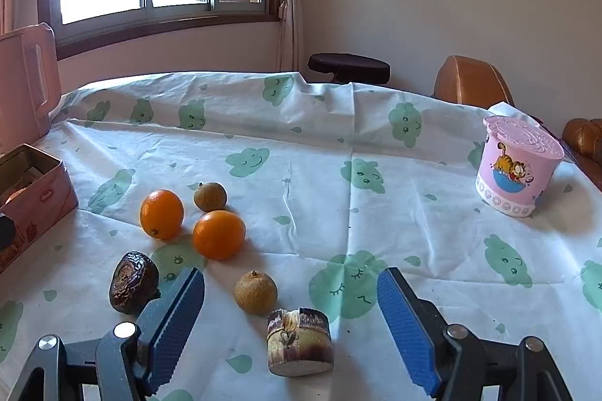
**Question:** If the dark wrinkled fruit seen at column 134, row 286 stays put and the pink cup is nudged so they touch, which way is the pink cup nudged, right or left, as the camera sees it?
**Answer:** left

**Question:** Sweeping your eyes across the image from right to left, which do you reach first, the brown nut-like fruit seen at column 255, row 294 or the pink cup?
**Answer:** the pink cup

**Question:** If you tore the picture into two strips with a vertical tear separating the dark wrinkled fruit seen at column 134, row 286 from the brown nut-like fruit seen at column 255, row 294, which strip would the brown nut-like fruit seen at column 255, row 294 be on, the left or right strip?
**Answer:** right

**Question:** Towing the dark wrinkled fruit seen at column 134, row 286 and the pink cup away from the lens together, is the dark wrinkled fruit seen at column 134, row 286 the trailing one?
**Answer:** yes

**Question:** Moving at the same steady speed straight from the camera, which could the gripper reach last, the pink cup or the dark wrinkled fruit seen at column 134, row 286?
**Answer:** the pink cup

